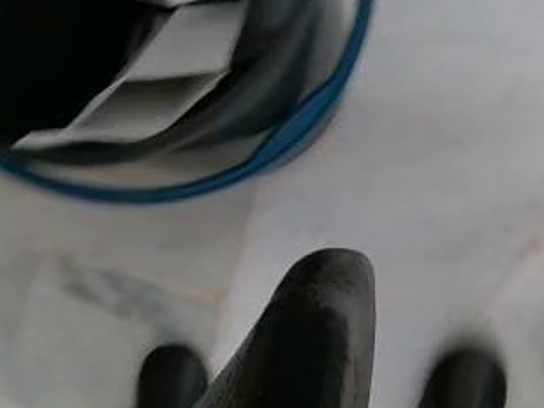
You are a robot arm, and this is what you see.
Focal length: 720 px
From the lens, pixel 407,261 is about 65.1 cm away.
Seen from the camera, pixel 185,280 lies further off than pixel 340,83 by about 22.6 cm.
distance from the bin seen at 337,71 to pixel 277,72 is roughly 6.1 cm
The camera is separated from the bin seen at 337,71 by 47.2 cm.
From the camera's viewpoint, the farther of pixel 307,264 and pixel 264,250 is pixel 264,250.
Along the camera's viewing axis, pixel 277,72 is 42.7 cm out.
The scene depth at pixel 338,233 is 66.5 cm.
